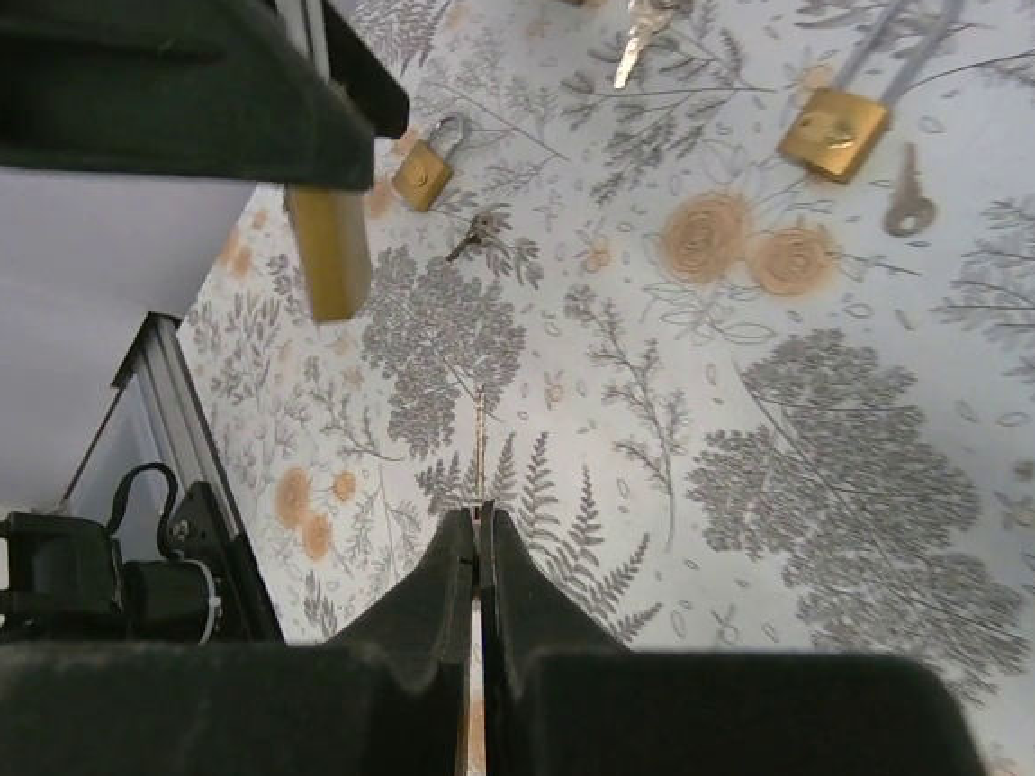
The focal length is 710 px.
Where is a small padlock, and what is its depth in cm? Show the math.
Location: (423, 173)
Edges: (405, 201), (461, 117)
Apparent span = √((461 - 405)² + (201 - 117)²) = 101 px
Real span ≈ 5.9 cm
Depth = focal length · real span / apparent span = 710 · 5.9 / 101 = 41.5 cm
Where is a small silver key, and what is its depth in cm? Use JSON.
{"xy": [911, 211], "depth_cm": 24.1}
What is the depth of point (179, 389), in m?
0.618
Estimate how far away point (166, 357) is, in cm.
64.8
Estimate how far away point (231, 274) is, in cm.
58.3
